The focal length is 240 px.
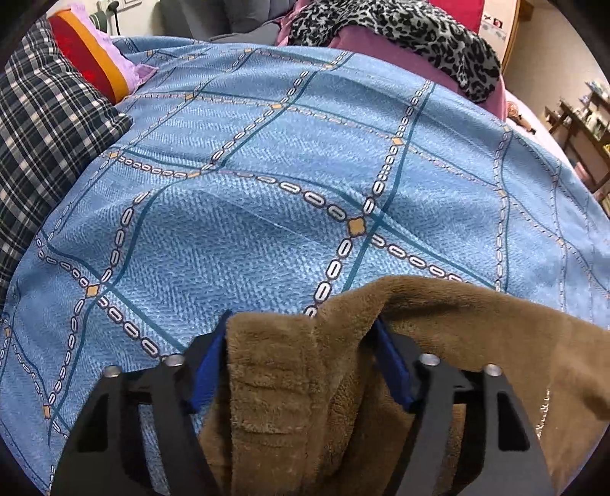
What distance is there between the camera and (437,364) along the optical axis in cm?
6.7

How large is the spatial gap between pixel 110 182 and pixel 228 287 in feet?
0.56

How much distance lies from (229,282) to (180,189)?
67mm

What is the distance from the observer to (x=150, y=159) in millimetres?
178

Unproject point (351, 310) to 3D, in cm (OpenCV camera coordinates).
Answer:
(2.0, 2.4, 9.2)

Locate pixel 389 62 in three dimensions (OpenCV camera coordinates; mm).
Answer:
(235, -505, 443)

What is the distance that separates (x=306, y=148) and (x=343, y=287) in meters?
0.12

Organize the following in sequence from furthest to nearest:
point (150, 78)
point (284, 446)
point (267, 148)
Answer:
point (150, 78) > point (267, 148) > point (284, 446)

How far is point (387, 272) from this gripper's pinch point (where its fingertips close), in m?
0.06

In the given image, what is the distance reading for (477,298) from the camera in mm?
108

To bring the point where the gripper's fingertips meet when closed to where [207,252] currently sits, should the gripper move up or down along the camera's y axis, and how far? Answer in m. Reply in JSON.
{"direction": "up", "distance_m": 0.034}

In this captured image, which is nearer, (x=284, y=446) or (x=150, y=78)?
(x=284, y=446)

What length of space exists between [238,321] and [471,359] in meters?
0.13

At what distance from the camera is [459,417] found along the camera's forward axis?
0.264 feet

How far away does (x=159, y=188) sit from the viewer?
5.17 inches

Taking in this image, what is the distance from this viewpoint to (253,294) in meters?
0.12

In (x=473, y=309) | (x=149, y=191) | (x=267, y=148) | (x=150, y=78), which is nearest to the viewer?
(x=473, y=309)

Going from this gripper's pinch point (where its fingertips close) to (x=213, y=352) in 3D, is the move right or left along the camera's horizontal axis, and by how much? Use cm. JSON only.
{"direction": "left", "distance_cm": 3.4}

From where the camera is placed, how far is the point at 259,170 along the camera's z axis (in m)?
0.17

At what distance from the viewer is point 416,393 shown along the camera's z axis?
0.06 metres

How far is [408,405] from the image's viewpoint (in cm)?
5.8

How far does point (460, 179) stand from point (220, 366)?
0.24 metres

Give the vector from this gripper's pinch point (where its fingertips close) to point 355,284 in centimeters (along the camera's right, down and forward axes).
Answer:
(3.1, -1.6, 0.1)

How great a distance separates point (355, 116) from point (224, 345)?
233 mm

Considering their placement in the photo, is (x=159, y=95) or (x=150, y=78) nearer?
(x=159, y=95)

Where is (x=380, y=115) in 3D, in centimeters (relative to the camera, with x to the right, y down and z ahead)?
(8.5, -14.8, 21.3)

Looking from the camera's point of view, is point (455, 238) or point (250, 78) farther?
point (250, 78)
